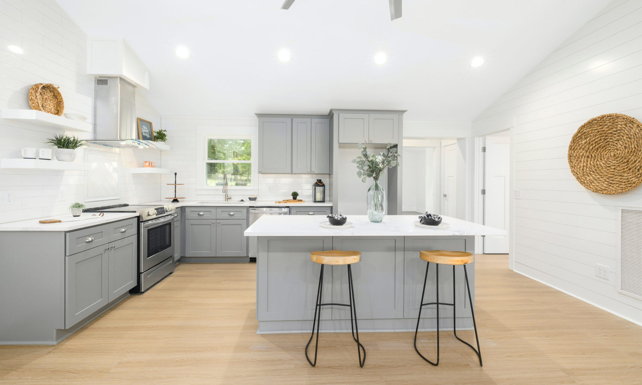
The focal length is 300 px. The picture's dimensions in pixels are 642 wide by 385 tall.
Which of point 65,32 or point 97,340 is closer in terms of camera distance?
point 97,340

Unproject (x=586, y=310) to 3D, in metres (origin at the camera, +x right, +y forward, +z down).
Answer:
(2.72, 3.11, 1.21)

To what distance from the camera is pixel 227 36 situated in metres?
3.55

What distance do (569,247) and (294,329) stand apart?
10.9 ft

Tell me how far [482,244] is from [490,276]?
1.47 meters

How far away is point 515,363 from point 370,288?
112 centimetres

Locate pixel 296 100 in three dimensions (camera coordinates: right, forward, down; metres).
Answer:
(-0.38, 4.78, -1.46)

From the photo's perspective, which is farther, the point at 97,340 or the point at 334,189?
the point at 334,189

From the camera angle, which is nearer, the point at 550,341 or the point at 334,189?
the point at 550,341

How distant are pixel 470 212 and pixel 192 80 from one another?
501 cm

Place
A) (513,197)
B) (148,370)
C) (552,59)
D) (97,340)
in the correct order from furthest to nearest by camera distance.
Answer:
(513,197) > (552,59) > (97,340) > (148,370)

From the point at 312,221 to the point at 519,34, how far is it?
128 inches

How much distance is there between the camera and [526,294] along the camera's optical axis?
3518 millimetres

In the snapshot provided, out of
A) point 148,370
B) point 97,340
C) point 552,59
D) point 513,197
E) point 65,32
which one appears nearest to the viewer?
point 148,370

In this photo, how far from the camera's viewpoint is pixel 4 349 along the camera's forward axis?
2.31 m

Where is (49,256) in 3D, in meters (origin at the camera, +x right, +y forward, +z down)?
(-2.13, 2.38, 0.50)

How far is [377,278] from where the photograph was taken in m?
2.60

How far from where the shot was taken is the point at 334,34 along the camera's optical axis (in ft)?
11.5

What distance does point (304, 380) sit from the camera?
196 cm

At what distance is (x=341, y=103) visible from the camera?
4.77m

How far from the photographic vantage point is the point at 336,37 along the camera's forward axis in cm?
356

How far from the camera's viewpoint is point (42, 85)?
278 cm

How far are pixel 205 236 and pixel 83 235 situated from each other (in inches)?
87.9
